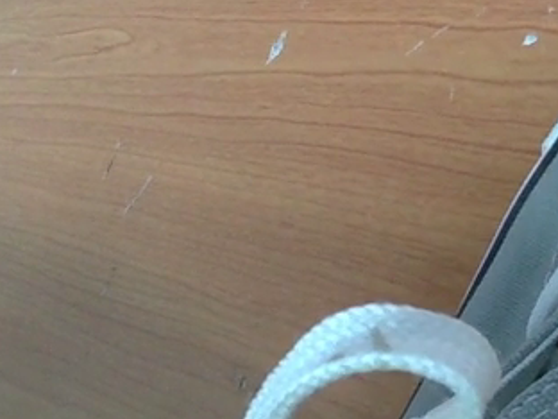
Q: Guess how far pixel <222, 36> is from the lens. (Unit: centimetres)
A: 29.1 centimetres
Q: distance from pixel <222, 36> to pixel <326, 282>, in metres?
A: 0.122 metres
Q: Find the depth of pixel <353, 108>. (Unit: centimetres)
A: 23.2 centimetres
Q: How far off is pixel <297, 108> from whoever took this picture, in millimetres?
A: 249 millimetres
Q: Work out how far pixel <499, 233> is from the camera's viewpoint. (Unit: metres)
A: 0.178 metres
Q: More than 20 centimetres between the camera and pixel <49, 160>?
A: yes
